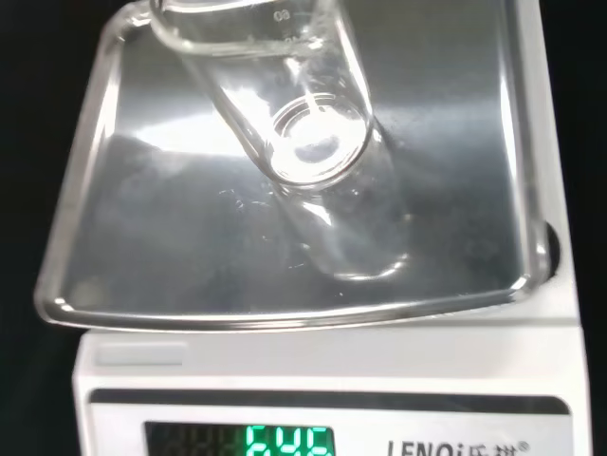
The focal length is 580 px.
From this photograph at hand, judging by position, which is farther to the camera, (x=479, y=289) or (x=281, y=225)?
(x=281, y=225)

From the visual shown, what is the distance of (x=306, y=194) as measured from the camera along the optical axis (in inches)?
8.58

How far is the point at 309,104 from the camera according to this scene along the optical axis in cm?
23.1

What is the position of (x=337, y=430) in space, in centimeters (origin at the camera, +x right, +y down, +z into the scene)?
(1.0, 6.5, 18.7)

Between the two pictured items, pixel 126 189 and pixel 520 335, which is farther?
pixel 126 189

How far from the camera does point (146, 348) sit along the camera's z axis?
21.2cm

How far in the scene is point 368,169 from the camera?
215mm

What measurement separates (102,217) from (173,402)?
8.6 cm

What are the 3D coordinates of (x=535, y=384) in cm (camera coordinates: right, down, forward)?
(6.8, 4.6, 17.5)

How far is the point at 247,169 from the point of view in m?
0.23

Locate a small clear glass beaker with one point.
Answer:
[284,104]

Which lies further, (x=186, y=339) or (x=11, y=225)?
(x=11, y=225)

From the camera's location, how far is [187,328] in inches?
8.25

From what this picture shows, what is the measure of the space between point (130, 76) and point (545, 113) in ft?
0.59

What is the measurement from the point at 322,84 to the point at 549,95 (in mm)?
84

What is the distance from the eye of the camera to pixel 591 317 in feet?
0.64

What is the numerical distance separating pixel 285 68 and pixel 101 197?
9.5cm

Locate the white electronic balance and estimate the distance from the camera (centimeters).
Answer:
[313,381], 19.1 centimeters

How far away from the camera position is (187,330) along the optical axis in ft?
0.69
